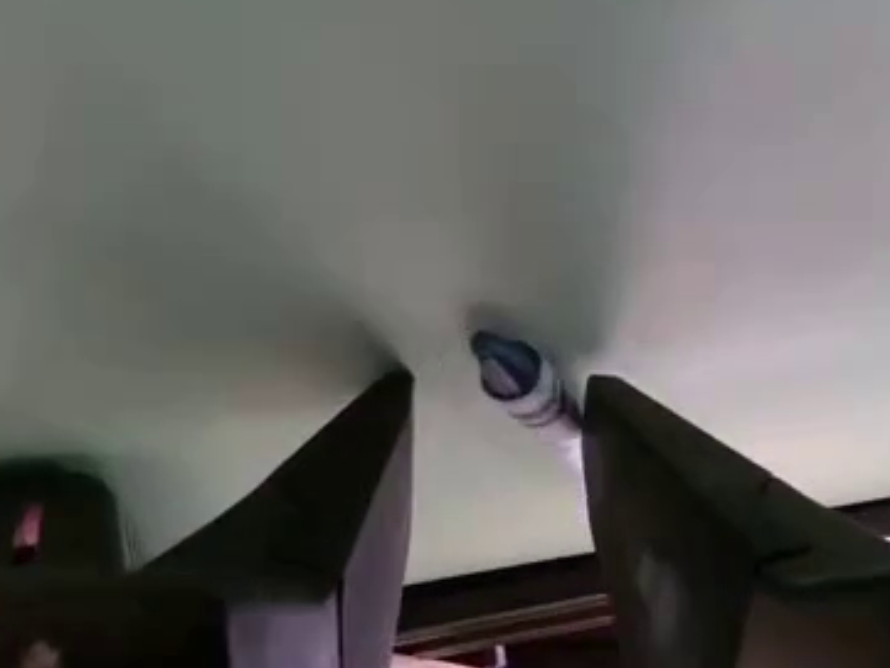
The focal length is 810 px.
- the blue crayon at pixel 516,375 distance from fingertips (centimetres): 1.0
